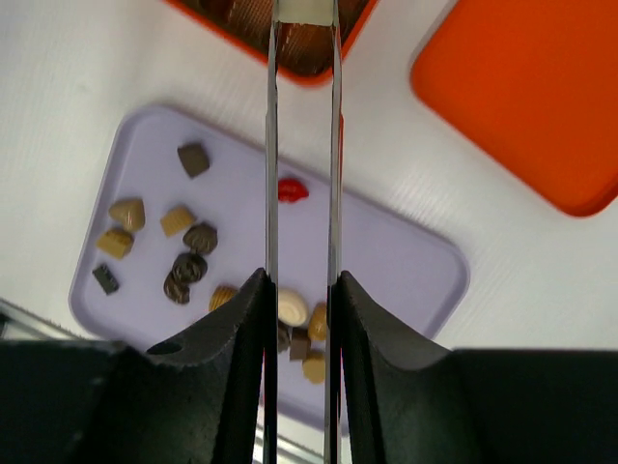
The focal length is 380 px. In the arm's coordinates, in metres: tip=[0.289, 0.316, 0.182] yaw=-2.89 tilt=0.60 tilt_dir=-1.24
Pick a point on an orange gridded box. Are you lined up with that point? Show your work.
Orange gridded box: pixel (241, 21)
Going straight down, the gripper lands at: (318, 198)
Offset right in the picture ≈ -0.055 m
Offset up in the picture ≈ 0.129 m
Picture right, in the arm's axes = (cos(yaw), sin(yaw)) = (cos(-2.89), sin(-2.89)) = (-0.969, -0.249)
Picture up, in the arm's axes = (-sin(yaw), cos(yaw)) = (0.249, -0.969)
Move = offset right * picture right + offset up * picture up = -0.055 * (-0.969, -0.249) + 0.129 * (0.249, -0.969) = (0.085, -0.111) m
Target = tip + move = (0.289, 0.316) + (0.085, -0.111) = (0.374, 0.205) m
Distance to move = sqrt(0.085^2 + (-0.111)^2) = 0.140 m
Lined up (within 0.02 m)? 0.140 >= 0.02, so no
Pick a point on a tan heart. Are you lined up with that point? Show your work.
Tan heart: pixel (127, 212)
Going straight down, the gripper lands at: (318, 198)
Offset right in the picture ≈ -0.156 m
Offset up in the picture ≈ -0.012 m
Picture right, in the arm's axes = (cos(yaw), sin(yaw)) = (cos(-2.89), sin(-2.89)) = (-0.969, -0.249)
Picture up, in the arm's axes = (-sin(yaw), cos(yaw)) = (0.249, -0.969)
Move = offset right * picture right + offset up * picture up = -0.156 * (-0.969, -0.249) + (-0.012) * (0.249, -0.969) = (0.148, 0.050) m
Target = tip + move = (0.289, 0.316) + (0.148, 0.050) = (0.437, 0.366) m
Distance to move = sqrt(0.148^2 + 0.050^2) = 0.156 m
Lined up (within 0.02 m)? 0.156 >= 0.02, so no
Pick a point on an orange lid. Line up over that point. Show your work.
Orange lid: pixel (519, 72)
Going straight down, the gripper lands at: (318, 198)
Offset right in the picture ≈ 0.145 m
Offset up in the picture ≈ 0.096 m
Picture right, in the arm's axes = (cos(yaw), sin(yaw)) = (cos(-2.89), sin(-2.89)) = (-0.969, -0.249)
Picture up, in the arm's axes = (-sin(yaw), cos(yaw)) = (0.249, -0.969)
Move = offset right * picture right + offset up * picture up = 0.145 * (-0.969, -0.249) + 0.096 * (0.249, -0.969) = (-0.117, -0.129) m
Target = tip + move = (0.289, 0.316) + (-0.117, -0.129) = (0.172, 0.187) m
Distance to move = sqrt((-0.117)^2 + (-0.129)^2) = 0.174 m
Lined up before moving (within 0.02 m)? 0.174 >= 0.02, so no
